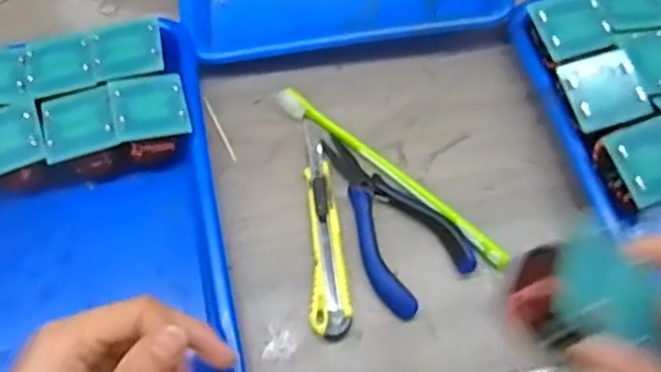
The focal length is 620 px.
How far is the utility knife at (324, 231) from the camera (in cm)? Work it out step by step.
Opposite edges: (319, 130), (327, 341)
Actual size across the view ≈ 13.7 cm
Size in the image = sqrt((327 - 319)^2 + (341 - 130)^2) = 211 px
Depth = focal length * actual size / size in the image = 620 * 13.7 / 211 = 40.3 cm
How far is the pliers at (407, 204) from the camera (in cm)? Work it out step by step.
Opposite edges: (325, 138), (413, 319)
Actual size across the view ≈ 13.0 cm
Size in the image = sqrt((413 - 325)^2 + (319 - 138)^2) = 201 px
Depth = focal length * actual size / size in the image = 620 * 13.0 / 201 = 40.1 cm
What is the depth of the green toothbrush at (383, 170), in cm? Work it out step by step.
Opposite edges: (279, 93), (508, 264)
Actual size across the view ≈ 19.3 cm
Size in the image = sqrt((508 - 279)^2 + (264 - 93)^2) = 286 px
Depth = focal length * actual size / size in the image = 620 * 19.3 / 286 = 41.8 cm
